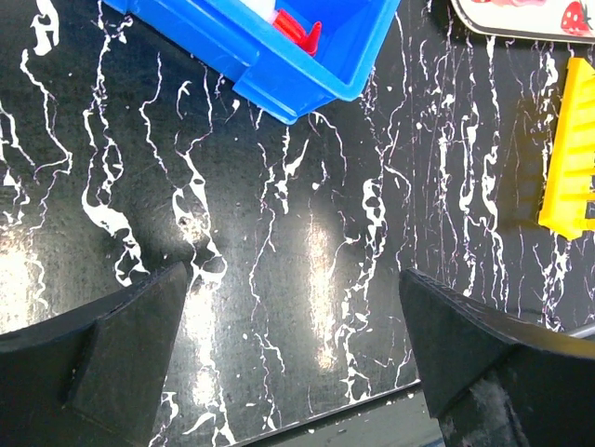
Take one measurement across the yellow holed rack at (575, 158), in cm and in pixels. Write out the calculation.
Actual span: about 21.3 cm
Edge pixels: (566, 80), (566, 237)
Apparent span = 237 - 80 = 157 px
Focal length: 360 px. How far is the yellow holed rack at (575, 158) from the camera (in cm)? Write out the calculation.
Depth = focal length * actual span / apparent span = 360 * 21.3 / 157 = 48.8 cm
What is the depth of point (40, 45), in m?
0.215
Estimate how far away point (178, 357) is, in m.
0.255
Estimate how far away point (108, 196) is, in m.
0.234
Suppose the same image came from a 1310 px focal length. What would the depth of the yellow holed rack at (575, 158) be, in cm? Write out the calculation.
Depth = focal length * actual span / apparent span = 1310 * 21.3 / 157 = 177.7 cm
